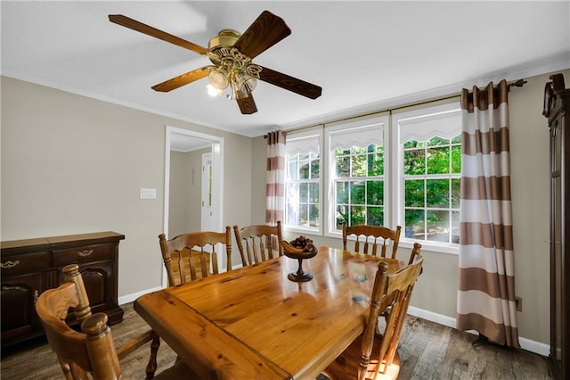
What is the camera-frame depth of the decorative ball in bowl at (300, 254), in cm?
145.4
